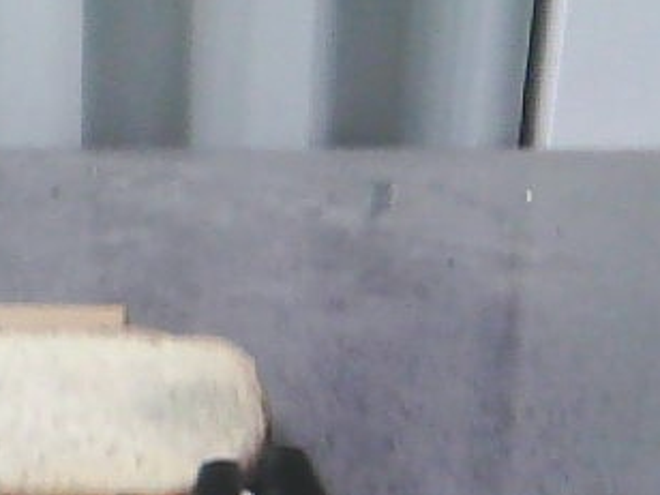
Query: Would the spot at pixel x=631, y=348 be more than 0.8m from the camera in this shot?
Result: no
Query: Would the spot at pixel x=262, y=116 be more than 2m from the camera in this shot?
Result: no
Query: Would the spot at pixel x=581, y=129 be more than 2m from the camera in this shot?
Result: no
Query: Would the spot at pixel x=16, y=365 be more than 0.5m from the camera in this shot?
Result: no
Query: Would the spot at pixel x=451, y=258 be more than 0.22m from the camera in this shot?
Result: yes
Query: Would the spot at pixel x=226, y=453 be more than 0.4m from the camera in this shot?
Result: no
